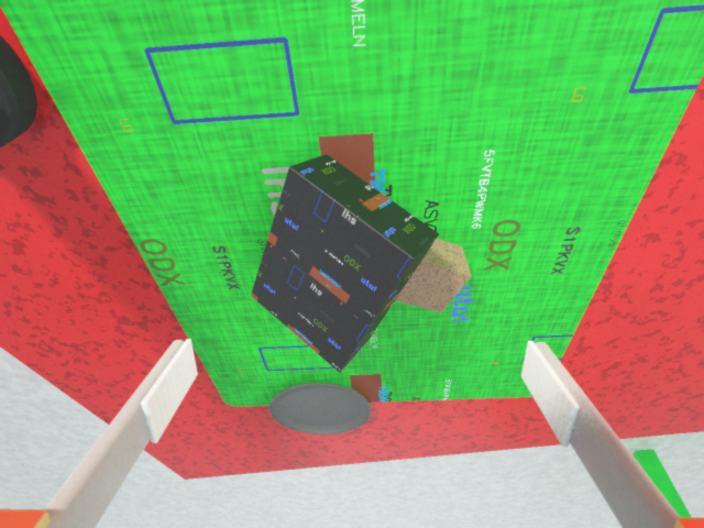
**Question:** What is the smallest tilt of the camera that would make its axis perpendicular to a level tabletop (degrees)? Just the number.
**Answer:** 42

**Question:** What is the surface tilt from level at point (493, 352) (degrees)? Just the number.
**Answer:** 0

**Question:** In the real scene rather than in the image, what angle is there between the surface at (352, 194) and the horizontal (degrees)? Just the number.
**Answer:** 90

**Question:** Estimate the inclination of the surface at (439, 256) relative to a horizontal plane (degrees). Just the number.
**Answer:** 90

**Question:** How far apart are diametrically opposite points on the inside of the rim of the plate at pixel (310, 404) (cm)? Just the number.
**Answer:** 13.3

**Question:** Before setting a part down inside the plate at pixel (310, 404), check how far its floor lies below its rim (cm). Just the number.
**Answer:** 0.8

